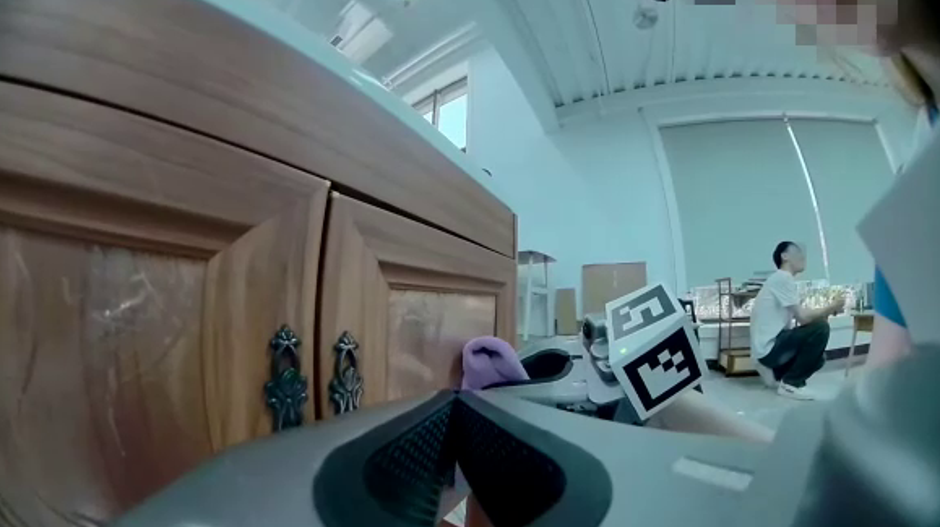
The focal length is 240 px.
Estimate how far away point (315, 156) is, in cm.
12.0
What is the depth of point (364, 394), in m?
0.139
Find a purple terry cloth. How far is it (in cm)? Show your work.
Pixel: (491, 359)
Edges: (463, 367), (517, 355)
Size in the image = sqrt((517 - 463)^2 + (367 - 355)^2) = 55 px
Actual size: about 5.2 cm
Distance = focal length * actual size / size in the image = 240 * 5.2 / 55 = 22.7 cm
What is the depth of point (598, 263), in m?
2.361
